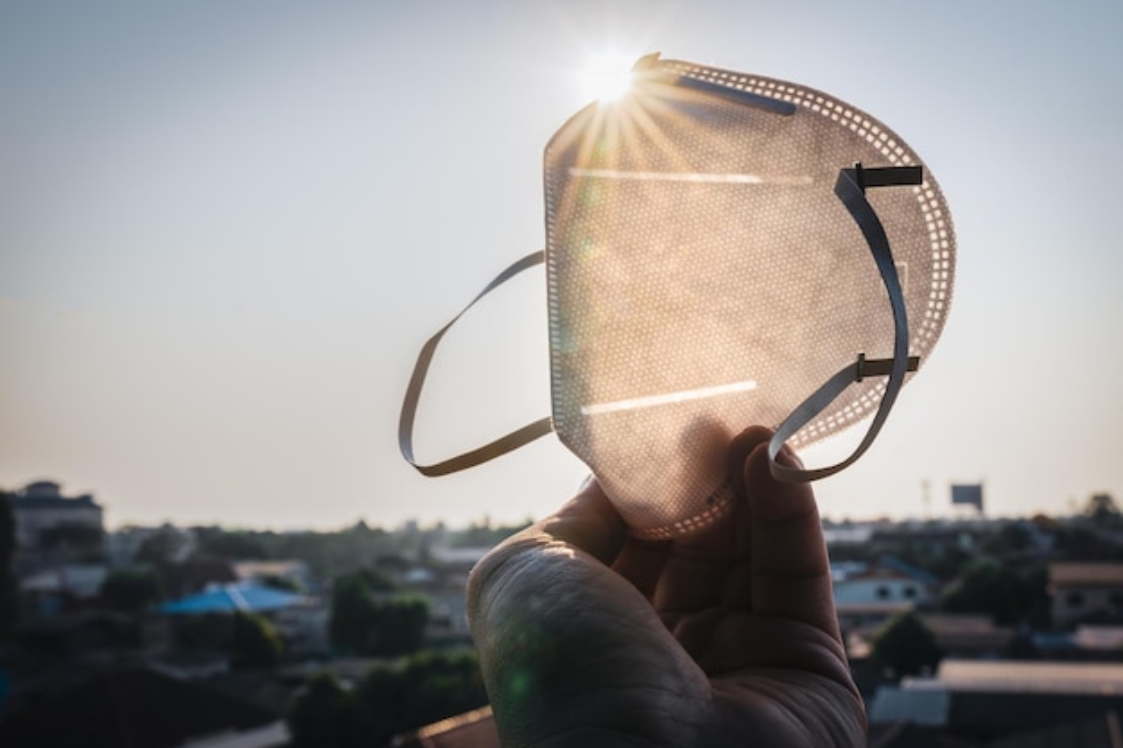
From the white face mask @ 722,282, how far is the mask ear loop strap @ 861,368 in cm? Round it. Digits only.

5

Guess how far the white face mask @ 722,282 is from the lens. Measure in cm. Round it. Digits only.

56

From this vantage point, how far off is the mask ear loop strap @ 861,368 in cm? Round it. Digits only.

56

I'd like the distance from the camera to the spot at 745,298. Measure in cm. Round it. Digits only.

56

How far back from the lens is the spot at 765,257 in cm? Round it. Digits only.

56

